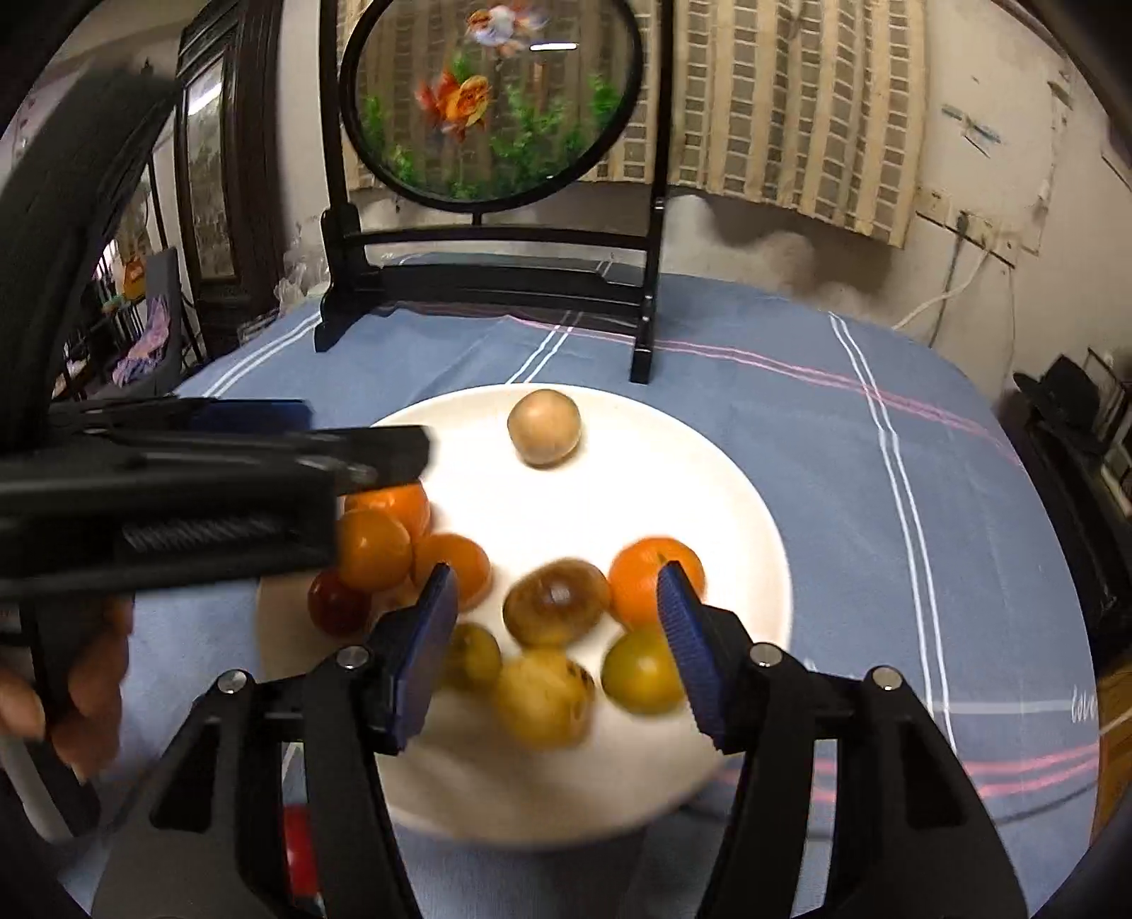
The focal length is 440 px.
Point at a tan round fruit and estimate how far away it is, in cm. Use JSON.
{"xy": [543, 428], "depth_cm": 24.4}
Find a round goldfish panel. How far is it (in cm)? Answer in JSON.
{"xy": [493, 104], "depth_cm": 28.7}
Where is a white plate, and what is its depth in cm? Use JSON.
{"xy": [680, 481], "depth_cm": 23.9}
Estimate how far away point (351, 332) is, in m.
0.43
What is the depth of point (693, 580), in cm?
17.2
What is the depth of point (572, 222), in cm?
92.9
